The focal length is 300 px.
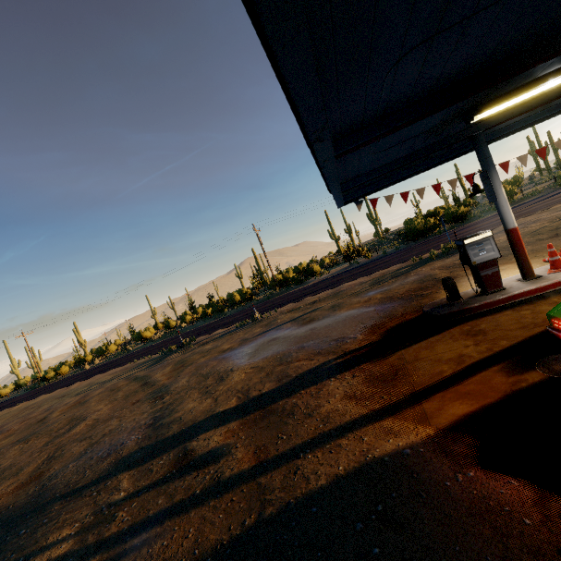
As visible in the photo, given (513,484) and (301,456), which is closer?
(513,484)

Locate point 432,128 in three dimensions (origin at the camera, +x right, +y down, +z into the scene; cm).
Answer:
(315, -313, 601)

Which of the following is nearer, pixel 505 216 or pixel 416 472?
pixel 416 472

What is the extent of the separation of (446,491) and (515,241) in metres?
6.75

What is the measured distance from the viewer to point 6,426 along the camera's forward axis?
19118 mm

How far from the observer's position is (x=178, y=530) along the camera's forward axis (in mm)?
4073

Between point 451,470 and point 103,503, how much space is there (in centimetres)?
592

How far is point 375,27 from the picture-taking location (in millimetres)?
2369

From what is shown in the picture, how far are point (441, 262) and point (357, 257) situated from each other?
77.7 ft

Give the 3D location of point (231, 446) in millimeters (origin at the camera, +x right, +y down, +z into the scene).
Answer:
(-906, 3098, 5585)

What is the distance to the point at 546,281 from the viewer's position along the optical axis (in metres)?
6.87

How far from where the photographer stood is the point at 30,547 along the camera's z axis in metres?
5.04

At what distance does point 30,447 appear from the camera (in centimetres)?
1163

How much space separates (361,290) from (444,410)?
11105 millimetres

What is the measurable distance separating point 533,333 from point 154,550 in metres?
6.84

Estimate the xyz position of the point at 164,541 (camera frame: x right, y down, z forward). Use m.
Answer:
(-1.52, 3.44, 3.99)

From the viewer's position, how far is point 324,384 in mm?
6564

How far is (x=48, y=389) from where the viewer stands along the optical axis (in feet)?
101

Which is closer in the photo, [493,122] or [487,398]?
[487,398]

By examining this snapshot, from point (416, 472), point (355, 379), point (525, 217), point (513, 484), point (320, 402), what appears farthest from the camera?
point (525, 217)

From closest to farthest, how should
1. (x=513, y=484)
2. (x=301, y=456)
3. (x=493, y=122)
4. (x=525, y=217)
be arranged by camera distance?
(x=513, y=484) < (x=301, y=456) < (x=493, y=122) < (x=525, y=217)

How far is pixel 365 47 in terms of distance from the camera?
258cm

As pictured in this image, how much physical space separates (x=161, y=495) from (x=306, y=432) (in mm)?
2615
